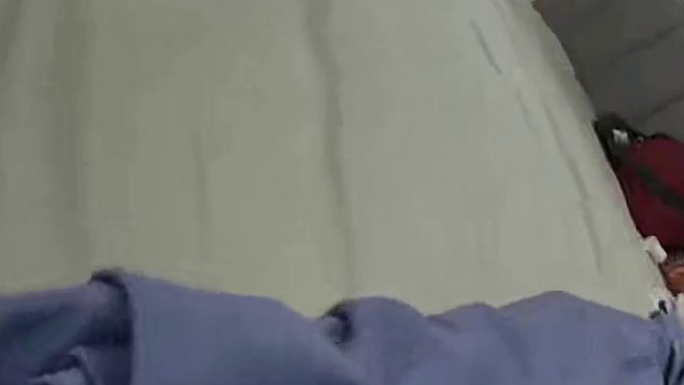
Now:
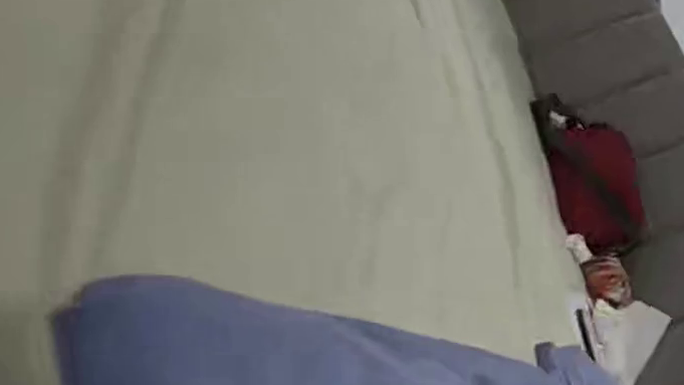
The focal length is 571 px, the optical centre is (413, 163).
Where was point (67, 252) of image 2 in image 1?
[348, 215]
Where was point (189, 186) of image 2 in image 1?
[393, 183]
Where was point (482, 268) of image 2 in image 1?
[573, 255]
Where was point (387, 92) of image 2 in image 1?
[483, 122]
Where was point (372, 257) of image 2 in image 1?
[497, 236]
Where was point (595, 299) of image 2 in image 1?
[675, 293]
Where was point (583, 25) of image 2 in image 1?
[631, 46]
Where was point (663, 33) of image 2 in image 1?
out of view
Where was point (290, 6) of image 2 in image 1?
[412, 65]
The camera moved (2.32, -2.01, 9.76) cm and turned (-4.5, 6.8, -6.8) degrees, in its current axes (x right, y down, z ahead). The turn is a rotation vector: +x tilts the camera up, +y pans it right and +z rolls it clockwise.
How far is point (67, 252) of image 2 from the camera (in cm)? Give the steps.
In image 1: (348, 215)
Lens distortion: too large to triangulate
Depth ≈ 10.4 cm
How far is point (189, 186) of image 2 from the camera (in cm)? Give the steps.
In image 1: (393, 183)
Lens distortion: too large to triangulate
Depth ≈ 14.9 cm
